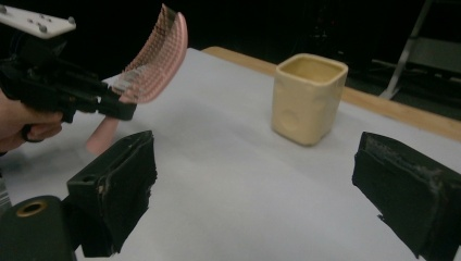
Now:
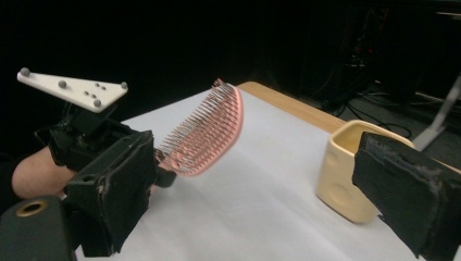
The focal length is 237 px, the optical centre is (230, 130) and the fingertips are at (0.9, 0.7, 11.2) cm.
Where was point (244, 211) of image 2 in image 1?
[206, 147]
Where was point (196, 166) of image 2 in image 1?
[151, 91]
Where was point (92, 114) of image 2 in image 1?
[39, 42]
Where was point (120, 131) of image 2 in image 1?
[74, 71]
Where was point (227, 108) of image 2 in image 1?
[174, 30]
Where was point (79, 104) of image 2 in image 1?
[23, 29]
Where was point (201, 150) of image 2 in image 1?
[153, 74]
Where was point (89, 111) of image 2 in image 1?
[35, 37]
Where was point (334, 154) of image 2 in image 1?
[281, 82]
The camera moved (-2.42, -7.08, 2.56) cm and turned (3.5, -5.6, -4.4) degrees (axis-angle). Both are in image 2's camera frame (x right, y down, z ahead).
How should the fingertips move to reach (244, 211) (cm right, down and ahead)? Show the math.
Same point in image 1: (206, 147)
Lens distortion: small
With the camera's turn undone = (206, 147) rotated by (-3.5, 5.6, 4.4) degrees = (227, 160)
Disparity in y = 160 - 211 = -51 px
Pixels from centre = 160 - 130 = 30 px
Depth = (focal length · move down - pixels from centre · move ahead) / disparity = (237 · (-7.08) - 30 · 2.56) / (-51) = (-1677.96 - 76.8) / (-51) = -1754.76 / (-51) = 34.4 cm
Right of the camera = (x - centre x) · depth / focal length = (244 - 230) · 34.4 / 237 = 2.0 cm
Down from the camera = (y - centre y) · depth / focal length = (211 - 130) · 34.4 / 237 = 11.8 cm
From the fingertips = (right, down, depth) - fingertips = (2.0, 11.8, 34.4) - (0.9, 0.7, 11.2) = (1.1, 11.1, 23.2) cm
Between the fingers? no
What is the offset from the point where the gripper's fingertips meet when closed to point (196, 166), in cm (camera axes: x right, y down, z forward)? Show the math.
Same point in image 1: (151, 91)
Lens distortion: small
With the camera's turn undone = (151, 91) rotated by (-3.5, 5.6, 4.4) degrees = (179, 102)
Disparity in y = 102 - 166 = -64 px
Pixels from centre = 102 - 130 = -28 px
Depth = (focal length · move down - pixels from centre · move ahead) / disparity = (237 · (-7.08) - (-28) · 2.56) / (-64) = (-1677.96 - (-71.68)) / (-64) = -1606.28 / (-64) = 25.1 cm
Right of the camera = (x - centre x) · depth / focal length = (196 - 230) · 25.1 / 237 = -3.6 cm
Down from the camera = (y - centre y) · depth / focal length = (166 - 130) · 25.1 / 237 = 3.8 cm
From the fingertips = (right, down, depth) - fingertips = (-3.6, 3.8, 25.1) - (0.9, 0.7, 11.2) = (-4.5, 3.1, 13.9) cm
Between the fingers? no
